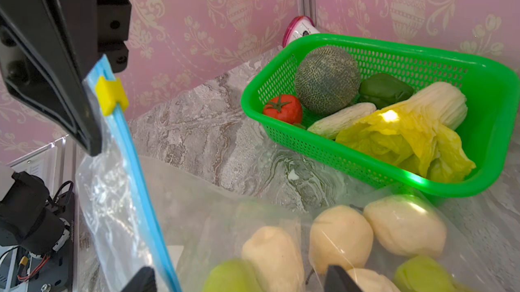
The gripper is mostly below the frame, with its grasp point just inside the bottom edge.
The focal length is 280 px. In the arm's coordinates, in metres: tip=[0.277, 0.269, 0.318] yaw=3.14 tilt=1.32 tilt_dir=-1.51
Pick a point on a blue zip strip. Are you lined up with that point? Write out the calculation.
Blue zip strip: at (102, 70)
Where the gripper would land if lowered straight down: below the picture
Offset right in the picture ≈ -0.048 m
Offset up in the picture ≈ 0.064 m
Picture right, in the arm's axes = (cos(yaw), sin(yaw)) = (cos(3.14), sin(3.14)) = (-1.000, 0.002)
Picture up, in the arm's axes = (-sin(yaw), cos(yaw)) = (-0.002, -1.000)
Move = offset right × picture right + offset up × picture up = -0.048 × (-1.000, 0.002) + 0.064 × (-0.002, -1.000) = (0.048, -0.064) m
Goal = tip + move = (0.277, 0.269) + (0.048, -0.064) = (0.325, 0.205) m
Length of the move = √(0.048² + (-0.064)²) = 0.080 m
Lined up (within 0.02 m)? 0.080 ≥ 0.02, so no
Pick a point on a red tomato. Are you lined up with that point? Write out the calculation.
Red tomato: at (284, 109)
Where the gripper would land if lowered straight down: below the picture
Offset right in the picture ≈ 0.030 m
Offset up in the picture ≈ 0.362 m
Picture right, in the arm's axes = (cos(yaw), sin(yaw)) = (cos(3.14), sin(3.14)) = (-1.000, 0.002)
Picture up, in the arm's axes = (-sin(yaw), cos(yaw)) = (-0.002, -1.000)
Move = offset right × picture right + offset up × picture up = 0.030 × (-1.000, 0.002) + 0.362 × (-0.002, -1.000) = (-0.031, -0.362) m
Goal = tip + move = (0.277, 0.269) + (-0.031, -0.362) = (0.246, -0.093) m
Length of the move = √((-0.031)² + (-0.362)²) = 0.363 m
Lined up (within 0.02 m)? 0.363 ≥ 0.02, so no
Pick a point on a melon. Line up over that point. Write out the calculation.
Melon: at (328, 70)
Where the gripper would land if lowered straight down: below the picture
Offset right in the picture ≈ 0.113 m
Offset up in the picture ≈ 0.379 m
Picture right, in the arm's axes = (cos(yaw), sin(yaw)) = (cos(3.14), sin(3.14)) = (-1.000, 0.002)
Picture up, in the arm's axes = (-sin(yaw), cos(yaw)) = (-0.002, -1.000)
Move = offset right × picture right + offset up × picture up = 0.113 × (-1.000, 0.002) + 0.379 × (-0.002, -1.000) = (-0.114, -0.379) m
Goal = tip + move = (0.277, 0.269) + (-0.114, -0.379) = (0.163, -0.110) m
Length of the move = √((-0.114)² + (-0.379)²) = 0.396 m
Already lined up (within 0.02 m)? 0.396 ≥ 0.02, so no
